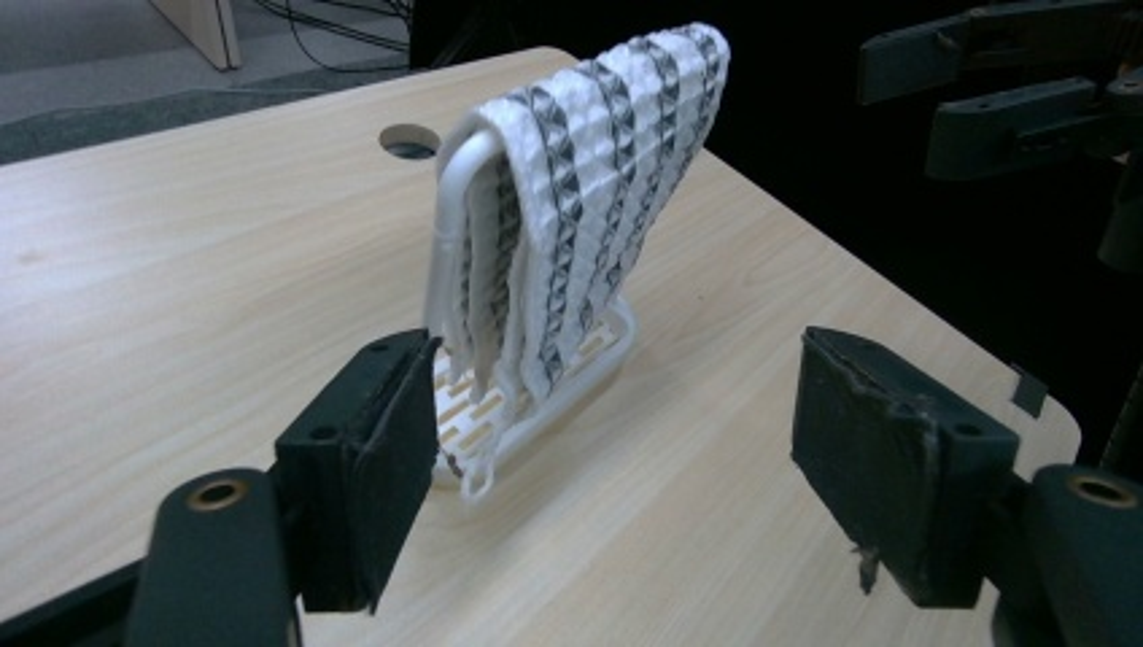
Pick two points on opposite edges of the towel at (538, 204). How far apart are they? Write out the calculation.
True span ≈ 13.8 cm
Edges: (450, 363), (631, 38)
Span in pixels = √((631 - 450)² + (363 - 38)²) = 372 px
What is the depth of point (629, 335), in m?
0.357
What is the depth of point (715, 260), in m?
0.464
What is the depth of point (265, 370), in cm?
31.0
